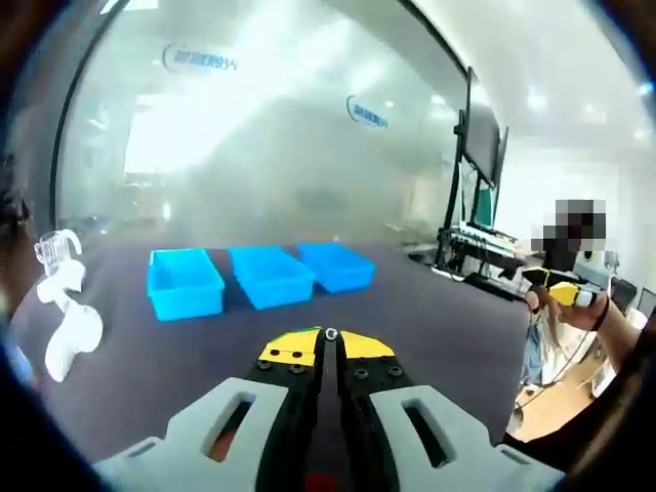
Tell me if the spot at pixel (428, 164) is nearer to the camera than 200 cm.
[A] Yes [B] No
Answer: [A] Yes
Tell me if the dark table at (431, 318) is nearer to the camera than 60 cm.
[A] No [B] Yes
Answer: [B] Yes
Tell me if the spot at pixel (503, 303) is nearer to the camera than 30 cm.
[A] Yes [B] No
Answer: [B] No
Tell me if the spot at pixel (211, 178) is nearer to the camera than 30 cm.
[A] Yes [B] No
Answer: [B] No
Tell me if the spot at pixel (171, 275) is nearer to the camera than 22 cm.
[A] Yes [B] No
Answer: [B] No
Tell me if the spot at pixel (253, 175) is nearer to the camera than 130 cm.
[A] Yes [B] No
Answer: [A] Yes
